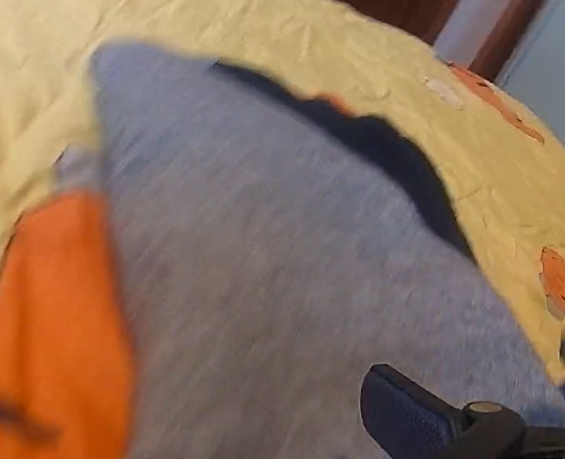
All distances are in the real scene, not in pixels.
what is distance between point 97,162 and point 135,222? Looks like 48 millimeters.
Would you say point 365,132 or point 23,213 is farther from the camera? I'd go with point 365,132.
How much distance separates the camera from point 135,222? Point 135,222 sits about 212 millimeters away.
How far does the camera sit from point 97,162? Depth: 243 millimeters.
